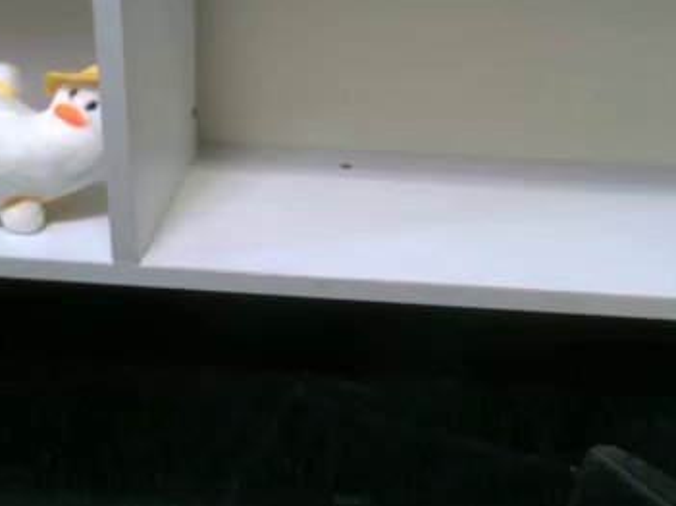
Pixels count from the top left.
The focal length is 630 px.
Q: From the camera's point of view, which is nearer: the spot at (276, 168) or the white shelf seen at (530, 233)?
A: Should be the white shelf seen at (530, 233).
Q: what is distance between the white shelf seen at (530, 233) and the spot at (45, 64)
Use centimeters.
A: Looks like 33.8 cm.
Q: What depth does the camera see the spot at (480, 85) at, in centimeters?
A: 46.3 cm from the camera.
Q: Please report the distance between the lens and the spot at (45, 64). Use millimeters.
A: Around 419 mm.
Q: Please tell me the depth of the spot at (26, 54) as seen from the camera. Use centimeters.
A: About 41.5 cm.
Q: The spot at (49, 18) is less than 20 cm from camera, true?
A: no
